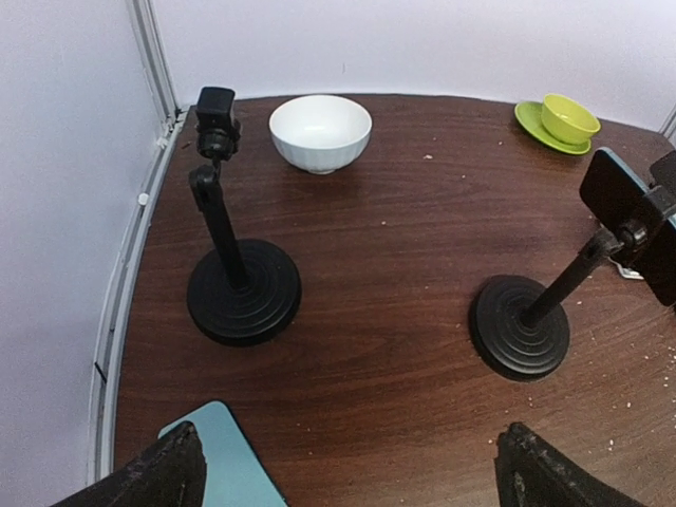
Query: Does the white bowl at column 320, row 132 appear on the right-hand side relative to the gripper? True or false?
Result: false
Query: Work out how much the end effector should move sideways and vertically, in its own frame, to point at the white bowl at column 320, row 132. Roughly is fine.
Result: You'd move 4 cm left and 6 cm up.
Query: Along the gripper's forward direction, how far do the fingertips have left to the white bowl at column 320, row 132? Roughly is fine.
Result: Looks like 41 cm.
